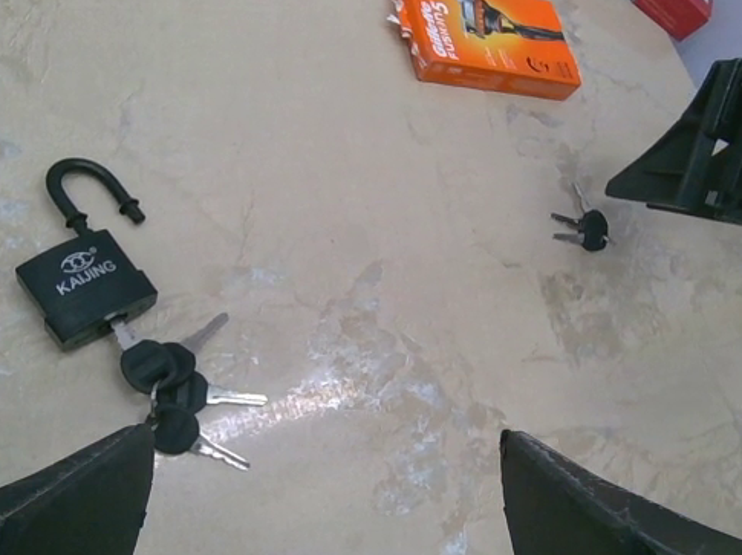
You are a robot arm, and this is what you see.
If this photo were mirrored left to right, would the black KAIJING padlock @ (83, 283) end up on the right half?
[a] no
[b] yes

[b] yes

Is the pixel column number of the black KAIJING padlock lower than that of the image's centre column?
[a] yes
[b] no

[a] yes

